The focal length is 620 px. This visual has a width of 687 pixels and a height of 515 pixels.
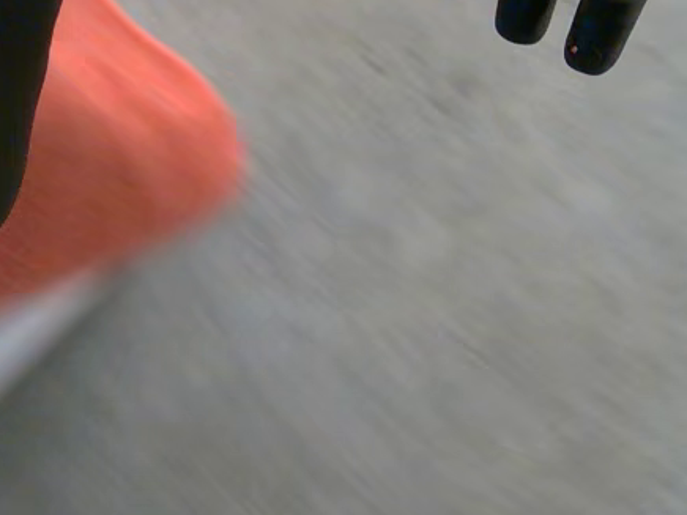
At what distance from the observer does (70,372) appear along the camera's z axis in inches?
29.19

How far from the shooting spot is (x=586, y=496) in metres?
0.729

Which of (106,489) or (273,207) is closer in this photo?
(273,207)

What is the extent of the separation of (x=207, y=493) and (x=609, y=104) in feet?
2.101

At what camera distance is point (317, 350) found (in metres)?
0.692

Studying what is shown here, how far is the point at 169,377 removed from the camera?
0.729 meters

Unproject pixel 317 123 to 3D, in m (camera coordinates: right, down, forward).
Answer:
(-0.025, -0.130, 0.593)

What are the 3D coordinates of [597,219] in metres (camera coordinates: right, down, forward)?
(0.245, -0.037, 0.599)

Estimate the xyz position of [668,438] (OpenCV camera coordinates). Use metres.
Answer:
(0.350, 0.194, 0.685)

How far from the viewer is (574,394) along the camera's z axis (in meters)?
0.677

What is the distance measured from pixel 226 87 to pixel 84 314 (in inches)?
12.43

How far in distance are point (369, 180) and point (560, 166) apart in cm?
18.1

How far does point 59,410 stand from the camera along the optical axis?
76.5 centimetres

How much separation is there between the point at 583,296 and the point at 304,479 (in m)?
0.390

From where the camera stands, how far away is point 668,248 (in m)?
0.602

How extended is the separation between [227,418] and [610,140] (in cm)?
51.3

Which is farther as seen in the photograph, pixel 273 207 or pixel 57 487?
pixel 57 487

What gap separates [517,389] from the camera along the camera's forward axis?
683 mm

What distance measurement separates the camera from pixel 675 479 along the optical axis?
2.316ft

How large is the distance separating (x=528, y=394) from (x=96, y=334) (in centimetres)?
48.8
